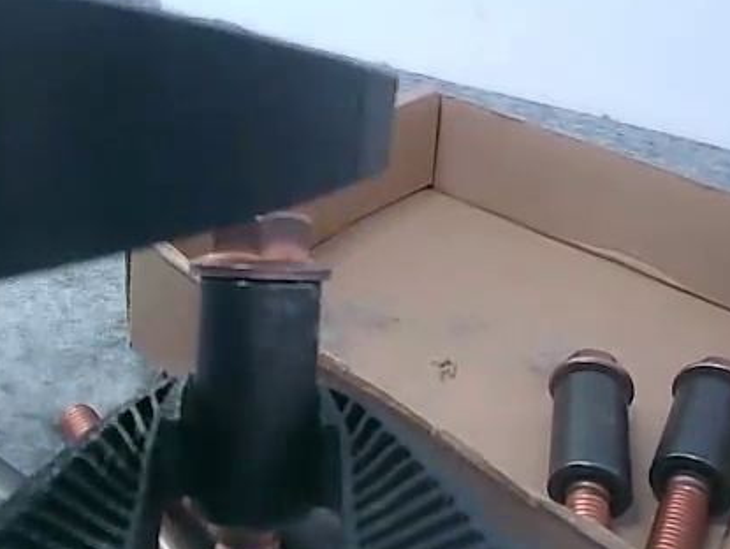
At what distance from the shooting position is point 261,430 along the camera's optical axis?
0.358 feet

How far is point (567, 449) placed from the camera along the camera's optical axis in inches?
7.56

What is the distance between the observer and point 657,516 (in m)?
0.186

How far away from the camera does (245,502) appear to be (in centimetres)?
11.1

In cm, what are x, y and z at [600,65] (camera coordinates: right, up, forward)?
(11.7, 10.4, 40.2)

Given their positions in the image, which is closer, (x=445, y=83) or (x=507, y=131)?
(x=507, y=131)

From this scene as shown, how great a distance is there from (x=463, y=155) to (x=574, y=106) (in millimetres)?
139

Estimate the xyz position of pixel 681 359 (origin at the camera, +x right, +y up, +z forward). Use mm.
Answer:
(95, -25, 249)

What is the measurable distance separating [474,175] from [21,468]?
19.2 centimetres

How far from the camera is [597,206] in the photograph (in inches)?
11.12

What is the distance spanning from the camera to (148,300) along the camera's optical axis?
20.3 centimetres

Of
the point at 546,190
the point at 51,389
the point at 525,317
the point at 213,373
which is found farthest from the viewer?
the point at 546,190

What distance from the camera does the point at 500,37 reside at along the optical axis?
41.5cm

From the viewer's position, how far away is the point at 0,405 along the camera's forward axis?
19.9 centimetres

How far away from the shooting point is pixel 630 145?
0.386m

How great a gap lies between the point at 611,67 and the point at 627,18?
0.080 feet

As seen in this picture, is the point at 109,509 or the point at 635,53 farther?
the point at 635,53

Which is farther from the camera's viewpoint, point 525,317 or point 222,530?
point 525,317

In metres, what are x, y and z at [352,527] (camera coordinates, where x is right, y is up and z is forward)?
(-0.001, -0.028, 0.092)

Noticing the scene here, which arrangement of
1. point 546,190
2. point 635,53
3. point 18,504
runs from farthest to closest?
point 635,53
point 546,190
point 18,504

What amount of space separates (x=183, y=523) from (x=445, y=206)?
17.5 cm

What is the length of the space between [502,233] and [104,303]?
14.5cm
